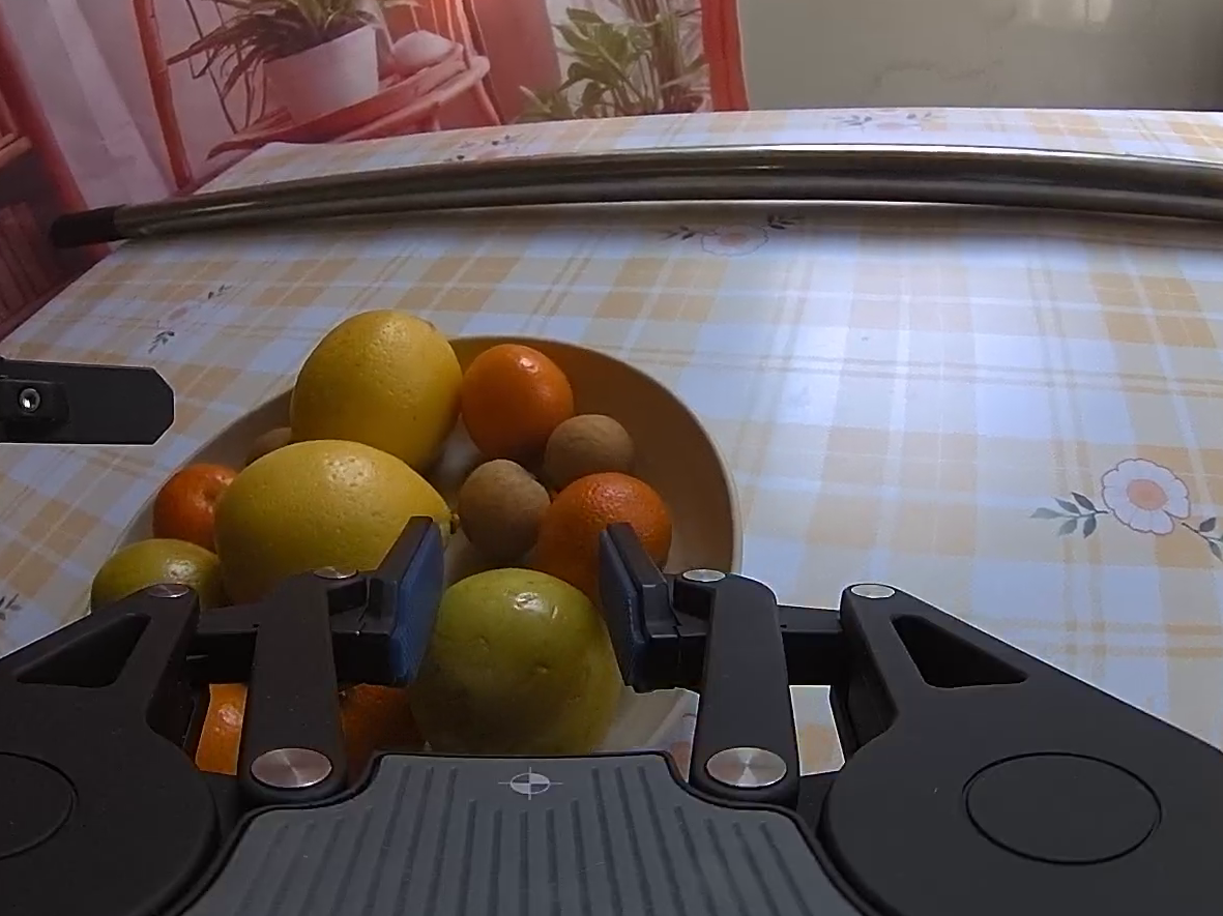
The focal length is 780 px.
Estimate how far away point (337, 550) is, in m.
0.18
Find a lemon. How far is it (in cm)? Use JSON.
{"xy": [380, 381], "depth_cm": 23.2}
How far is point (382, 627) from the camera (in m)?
0.10
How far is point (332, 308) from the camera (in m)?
0.39
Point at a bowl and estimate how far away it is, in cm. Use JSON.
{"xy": [679, 461], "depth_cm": 21.5}
